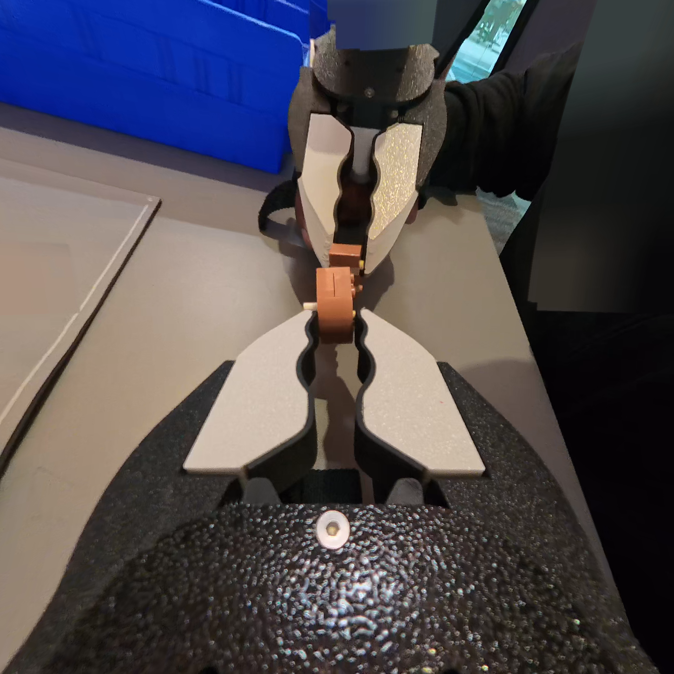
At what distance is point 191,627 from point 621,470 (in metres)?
0.271

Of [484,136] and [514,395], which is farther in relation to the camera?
[484,136]

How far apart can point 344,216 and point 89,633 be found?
25.0 cm

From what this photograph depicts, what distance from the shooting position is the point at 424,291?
0.250 metres

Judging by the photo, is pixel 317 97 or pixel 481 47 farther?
pixel 481 47

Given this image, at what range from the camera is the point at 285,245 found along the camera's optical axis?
23.0 cm

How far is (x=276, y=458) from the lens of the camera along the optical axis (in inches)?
2.59

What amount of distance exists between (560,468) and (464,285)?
6.39 inches

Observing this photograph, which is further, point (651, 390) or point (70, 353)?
point (651, 390)

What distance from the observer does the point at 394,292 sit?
0.239m

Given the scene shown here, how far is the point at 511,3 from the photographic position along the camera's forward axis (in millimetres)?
2989

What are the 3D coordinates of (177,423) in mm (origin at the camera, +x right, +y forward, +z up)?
(-41, 72, -22)

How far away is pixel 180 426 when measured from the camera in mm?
71

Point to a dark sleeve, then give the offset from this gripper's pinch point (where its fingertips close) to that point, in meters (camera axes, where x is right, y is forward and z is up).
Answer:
(492,138), offset (0.176, 0.176, 0.213)

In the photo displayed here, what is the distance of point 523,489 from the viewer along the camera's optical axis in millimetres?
59

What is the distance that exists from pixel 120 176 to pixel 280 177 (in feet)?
0.424

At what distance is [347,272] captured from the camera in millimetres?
133

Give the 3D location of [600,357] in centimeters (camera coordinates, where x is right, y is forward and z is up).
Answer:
(20.2, 21.6, -1.5)

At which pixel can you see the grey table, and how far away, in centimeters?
[182, 328], 17.0 centimeters

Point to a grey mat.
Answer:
(54, 273)
